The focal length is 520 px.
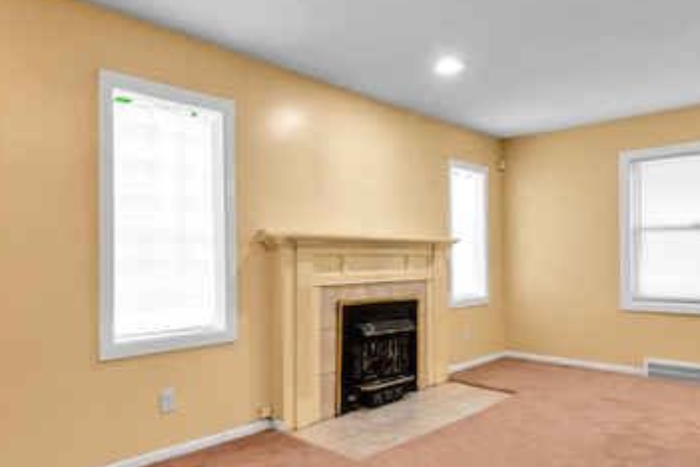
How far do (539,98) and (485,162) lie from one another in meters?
1.37

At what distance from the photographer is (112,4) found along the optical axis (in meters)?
2.76

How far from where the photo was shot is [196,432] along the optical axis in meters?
3.09

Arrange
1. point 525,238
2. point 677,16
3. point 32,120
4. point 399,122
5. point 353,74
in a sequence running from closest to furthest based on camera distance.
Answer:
point 32,120 → point 677,16 → point 353,74 → point 399,122 → point 525,238

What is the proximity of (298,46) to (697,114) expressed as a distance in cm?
385

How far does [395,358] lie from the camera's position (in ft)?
14.5

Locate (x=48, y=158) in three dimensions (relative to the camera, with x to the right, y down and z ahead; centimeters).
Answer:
(-155, -38, 254)

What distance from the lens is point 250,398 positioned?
3.43 metres

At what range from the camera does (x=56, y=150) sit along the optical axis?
8.42ft

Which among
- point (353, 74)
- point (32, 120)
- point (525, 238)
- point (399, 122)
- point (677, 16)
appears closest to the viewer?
point (32, 120)

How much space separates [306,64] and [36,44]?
177 centimetres

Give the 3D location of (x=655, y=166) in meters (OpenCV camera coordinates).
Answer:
(2.88, -0.63, 5.40)

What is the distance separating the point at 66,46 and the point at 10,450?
2.04 meters

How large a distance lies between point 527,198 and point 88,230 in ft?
15.9

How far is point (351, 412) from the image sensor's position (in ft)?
12.9

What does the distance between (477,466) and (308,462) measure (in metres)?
0.96

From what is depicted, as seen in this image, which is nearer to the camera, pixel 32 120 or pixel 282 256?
pixel 32 120

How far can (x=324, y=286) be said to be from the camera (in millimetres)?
3795

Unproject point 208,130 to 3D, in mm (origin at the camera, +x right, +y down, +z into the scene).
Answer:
(-936, -662, 3342)

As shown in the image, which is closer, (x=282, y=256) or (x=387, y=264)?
(x=282, y=256)

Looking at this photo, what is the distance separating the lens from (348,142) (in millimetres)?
4343

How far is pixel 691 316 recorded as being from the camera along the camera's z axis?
5144 millimetres

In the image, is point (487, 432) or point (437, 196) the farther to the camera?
point (437, 196)
